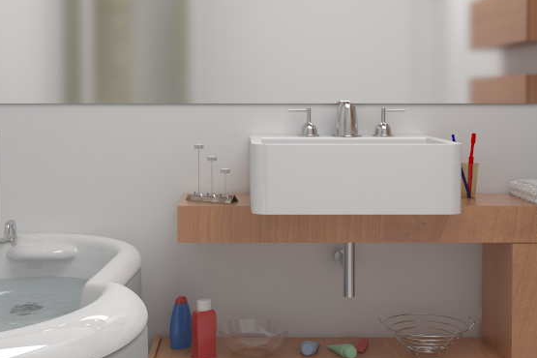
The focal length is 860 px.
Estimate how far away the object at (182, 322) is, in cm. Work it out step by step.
Endpoints: (180, 296), (181, 349)
Real span: about 18.9 cm
Span in the image = sqrt((181 - 180)^2 + (349 - 296)^2) = 53 px
Distance = focal length * real span / span in the image = 860 * 18.9 / 53 = 306.7 cm
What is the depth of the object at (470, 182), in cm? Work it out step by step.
Endpoints: (469, 163), (471, 198)
Real span: about 12.4 cm
Span in the image = sqrt((471 - 469)^2 + (198 - 163)^2) = 35 px
Distance = focal length * real span / span in the image = 860 * 12.4 / 35 = 304.7 cm
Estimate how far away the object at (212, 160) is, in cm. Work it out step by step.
Endpoints: (201, 144), (201, 201)
Real span: about 19.9 cm
Span in the image = 201 - 144 = 57 px
Distance = focal length * real span / span in the image = 860 * 19.9 / 57 = 300.2 cm
